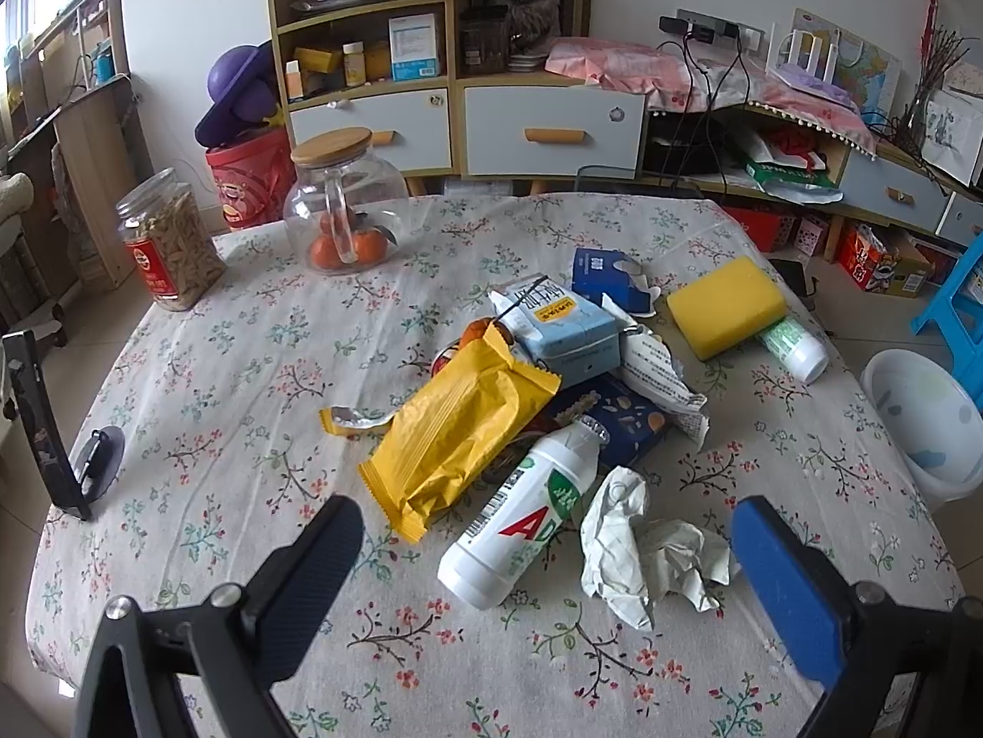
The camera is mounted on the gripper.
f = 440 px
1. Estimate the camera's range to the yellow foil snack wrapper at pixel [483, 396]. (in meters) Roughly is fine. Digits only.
0.22
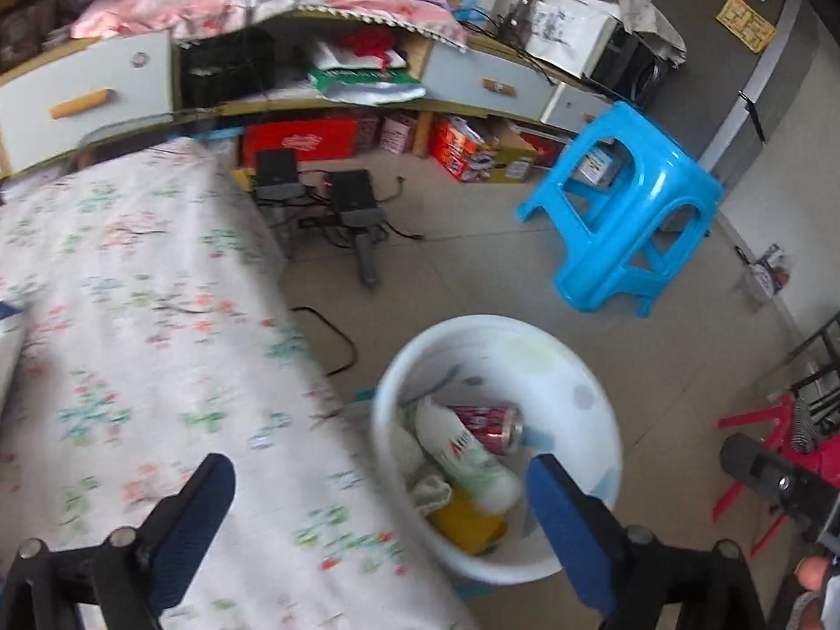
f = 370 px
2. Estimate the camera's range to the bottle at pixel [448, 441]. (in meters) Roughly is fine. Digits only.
0.29
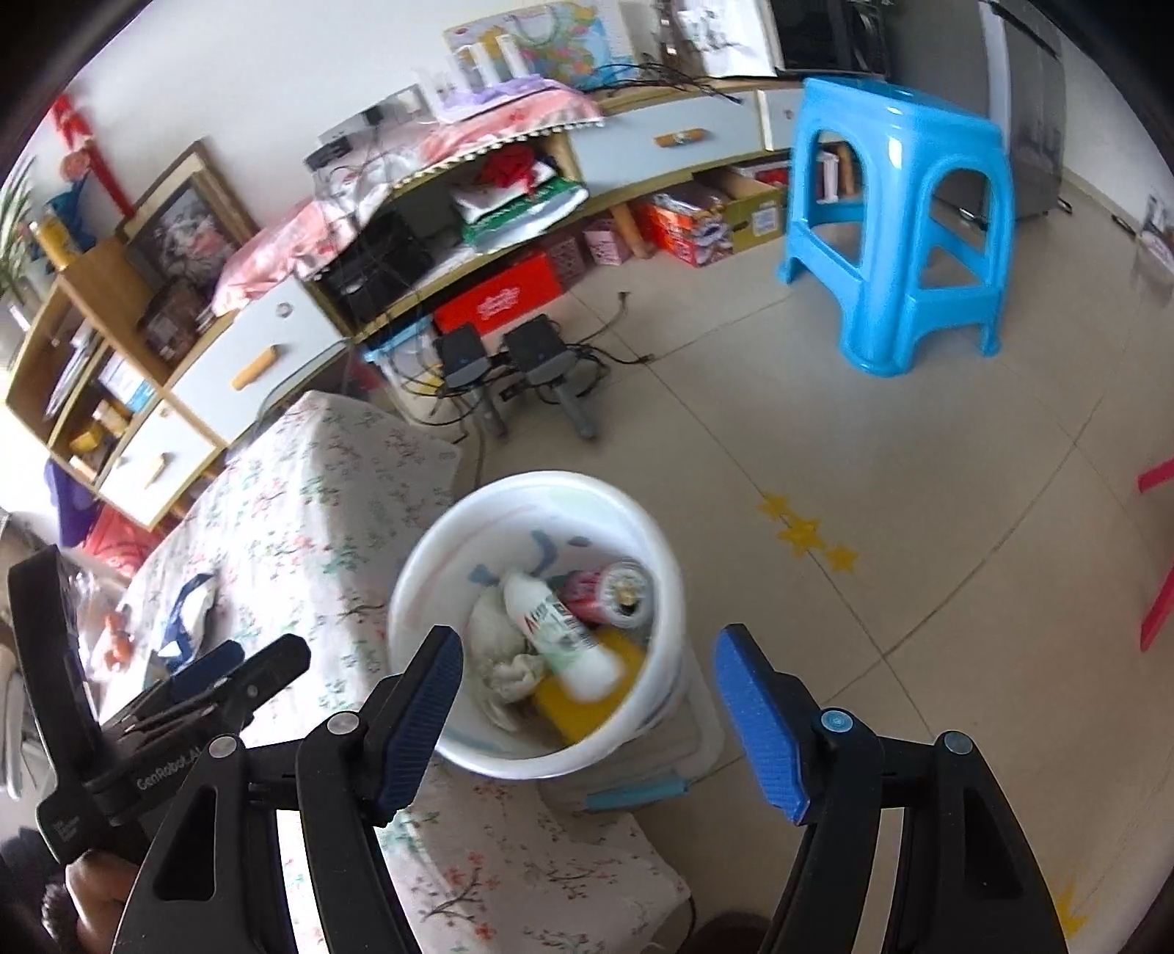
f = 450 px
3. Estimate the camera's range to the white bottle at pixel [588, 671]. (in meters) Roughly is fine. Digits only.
0.30
